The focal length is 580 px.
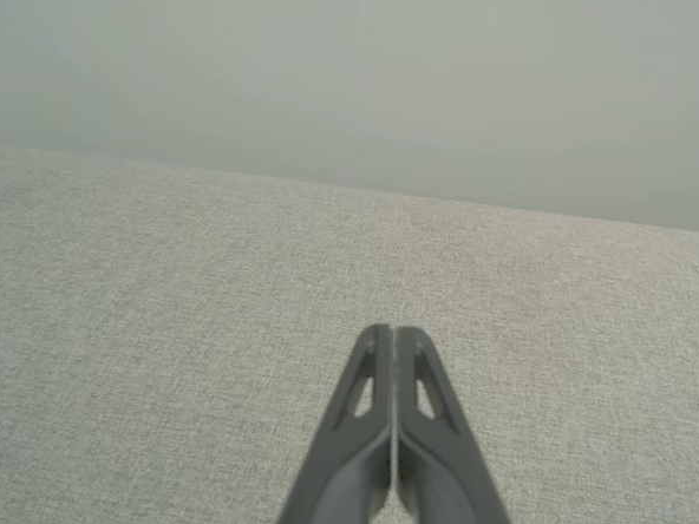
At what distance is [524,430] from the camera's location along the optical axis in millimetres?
263

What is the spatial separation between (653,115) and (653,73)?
4.4 centimetres

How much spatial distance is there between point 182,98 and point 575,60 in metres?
0.45

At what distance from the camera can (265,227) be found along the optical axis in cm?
39.9

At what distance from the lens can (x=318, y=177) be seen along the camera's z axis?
2.386 feet

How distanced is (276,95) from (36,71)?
309mm

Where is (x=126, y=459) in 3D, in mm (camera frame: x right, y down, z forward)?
(-94, 84, 244)

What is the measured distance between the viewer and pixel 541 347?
1.011 feet

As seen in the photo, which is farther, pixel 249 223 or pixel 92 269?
pixel 249 223

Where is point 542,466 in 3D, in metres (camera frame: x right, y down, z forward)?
(0.085, 0.090, 0.247)

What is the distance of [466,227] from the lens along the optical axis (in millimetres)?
424

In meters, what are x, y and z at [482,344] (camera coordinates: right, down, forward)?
(0.072, 0.045, 0.309)

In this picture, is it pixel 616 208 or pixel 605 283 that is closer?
pixel 605 283

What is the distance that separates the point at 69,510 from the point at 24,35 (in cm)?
66.1

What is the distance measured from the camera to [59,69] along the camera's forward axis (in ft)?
2.37

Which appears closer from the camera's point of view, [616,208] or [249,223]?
[249,223]

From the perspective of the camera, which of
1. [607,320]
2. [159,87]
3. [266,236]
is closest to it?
[607,320]

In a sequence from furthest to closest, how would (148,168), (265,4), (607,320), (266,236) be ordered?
(265,4) → (148,168) → (266,236) → (607,320)

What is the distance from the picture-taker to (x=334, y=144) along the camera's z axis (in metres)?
0.70

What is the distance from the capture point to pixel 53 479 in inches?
9.31

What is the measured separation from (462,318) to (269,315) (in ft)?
0.35

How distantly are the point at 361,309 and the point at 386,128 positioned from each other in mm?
391

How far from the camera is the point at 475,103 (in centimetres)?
63.2
